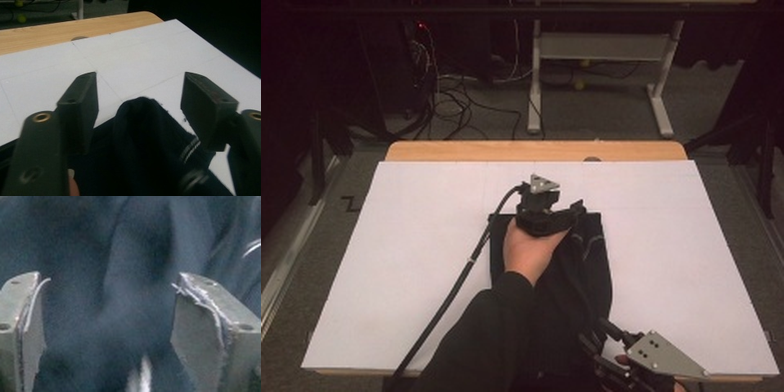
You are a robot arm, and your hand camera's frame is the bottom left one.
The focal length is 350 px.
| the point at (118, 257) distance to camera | 22.2 centimeters. |
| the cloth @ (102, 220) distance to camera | 25.5 centimeters. |
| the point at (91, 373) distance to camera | 16.0 centimeters. |
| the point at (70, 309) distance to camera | 19.3 centimeters. |
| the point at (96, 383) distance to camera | 15.8 centimeters. |
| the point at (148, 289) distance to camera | 20.1 centimeters. |
